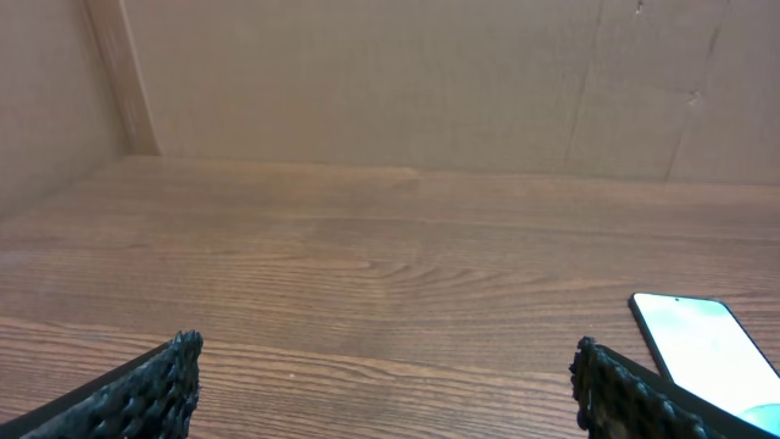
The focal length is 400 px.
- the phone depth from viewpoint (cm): 29
